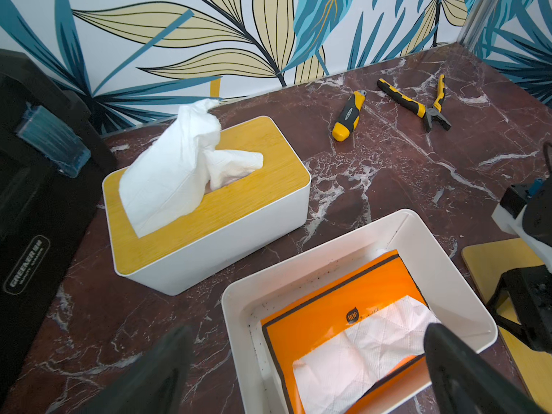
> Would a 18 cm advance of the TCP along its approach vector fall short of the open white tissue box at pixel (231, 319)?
No.
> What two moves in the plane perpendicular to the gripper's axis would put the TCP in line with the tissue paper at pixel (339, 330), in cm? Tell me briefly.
It's 2.8 cm to the right and 10.6 cm down.
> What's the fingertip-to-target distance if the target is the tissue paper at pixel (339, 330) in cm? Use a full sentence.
Distance from the claw tips to the tissue paper at pixel (339, 330) is estimated at 13.5 cm.
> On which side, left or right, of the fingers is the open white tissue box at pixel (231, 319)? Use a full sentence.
Relative to my fingers, the open white tissue box at pixel (231, 319) is on my left.
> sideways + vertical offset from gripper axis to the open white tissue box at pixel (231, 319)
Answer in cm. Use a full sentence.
The gripper should go 6.9 cm to the left and 10.4 cm down.
